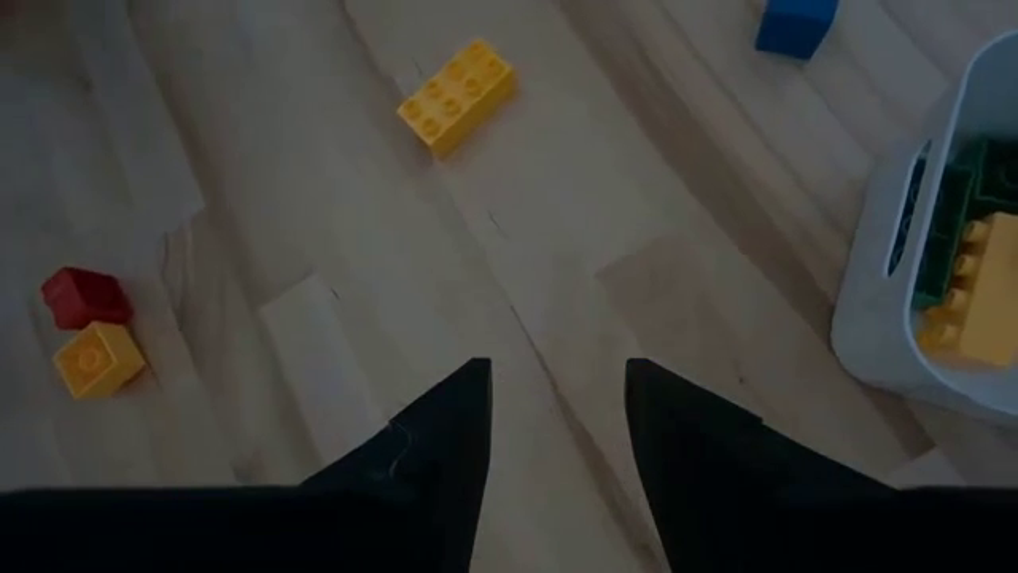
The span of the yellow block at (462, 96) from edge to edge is 0.04 m.
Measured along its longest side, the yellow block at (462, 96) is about 0.06 m.
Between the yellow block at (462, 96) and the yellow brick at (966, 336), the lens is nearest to the yellow brick.
